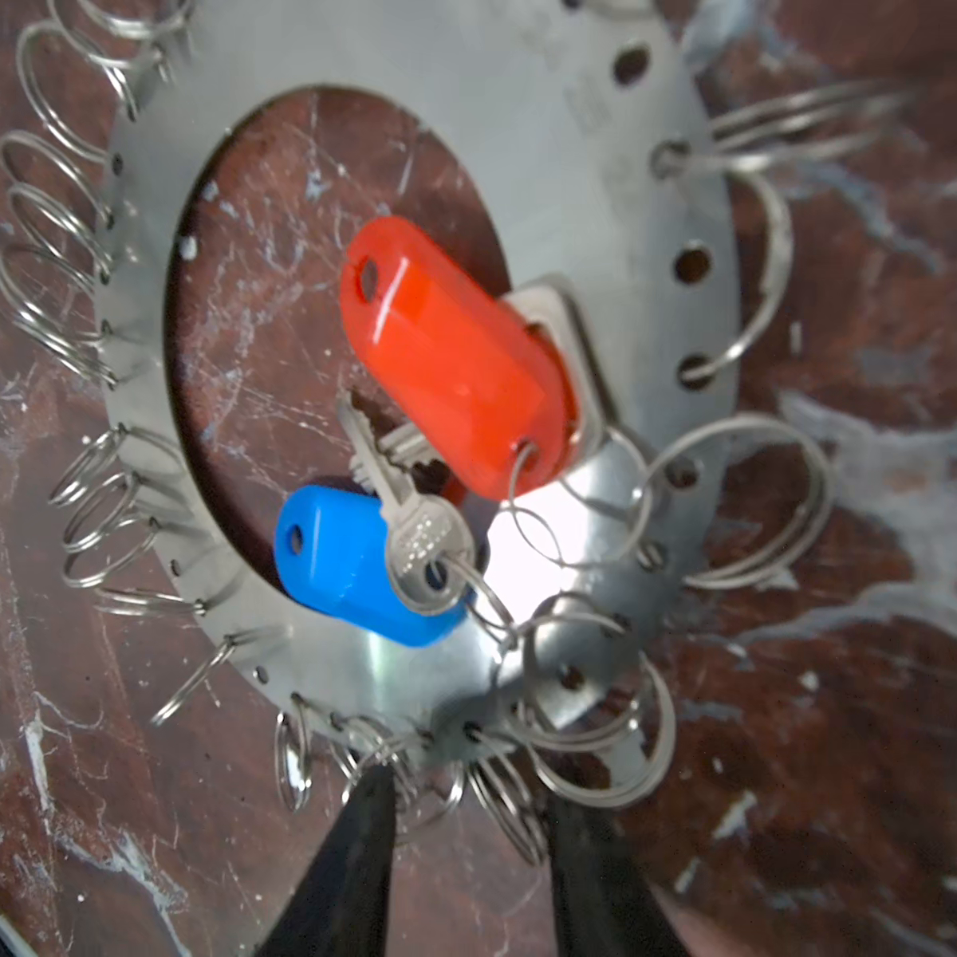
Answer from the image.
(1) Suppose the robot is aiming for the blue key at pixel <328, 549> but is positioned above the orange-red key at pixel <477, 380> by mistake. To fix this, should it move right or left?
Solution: left
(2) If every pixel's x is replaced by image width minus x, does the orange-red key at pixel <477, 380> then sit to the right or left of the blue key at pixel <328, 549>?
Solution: left
